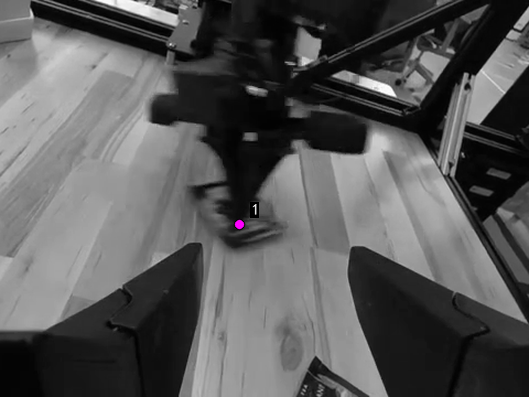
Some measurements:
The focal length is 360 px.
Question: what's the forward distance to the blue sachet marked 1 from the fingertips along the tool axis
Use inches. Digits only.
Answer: 7.8

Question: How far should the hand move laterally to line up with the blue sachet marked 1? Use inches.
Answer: left by 0.8

